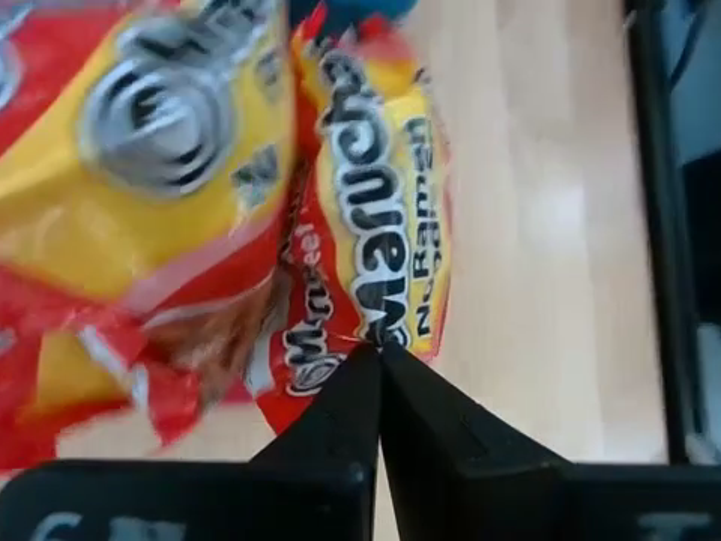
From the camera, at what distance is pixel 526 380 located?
0.274 meters

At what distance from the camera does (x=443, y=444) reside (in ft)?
0.208

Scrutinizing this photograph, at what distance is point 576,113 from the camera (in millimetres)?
307

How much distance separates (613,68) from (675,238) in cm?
11.5

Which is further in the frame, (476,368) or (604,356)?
(604,356)

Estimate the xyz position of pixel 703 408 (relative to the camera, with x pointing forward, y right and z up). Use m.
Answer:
(0.308, 0.209, -0.084)

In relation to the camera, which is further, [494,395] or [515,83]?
[515,83]

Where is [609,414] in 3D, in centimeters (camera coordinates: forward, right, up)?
(28.9, 14.3, -8.3)

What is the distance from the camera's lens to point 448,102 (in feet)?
0.912

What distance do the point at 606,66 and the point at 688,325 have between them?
0.560ft

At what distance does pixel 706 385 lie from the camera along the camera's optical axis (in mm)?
311

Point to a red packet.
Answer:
[340, 322]

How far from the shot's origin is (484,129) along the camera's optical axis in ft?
0.932

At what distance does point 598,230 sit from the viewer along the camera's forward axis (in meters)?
0.302

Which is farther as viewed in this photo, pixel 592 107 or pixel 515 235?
pixel 592 107

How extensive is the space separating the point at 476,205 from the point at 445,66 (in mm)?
81

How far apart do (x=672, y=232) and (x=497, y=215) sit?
0.124 metres

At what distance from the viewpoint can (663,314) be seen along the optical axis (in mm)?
310
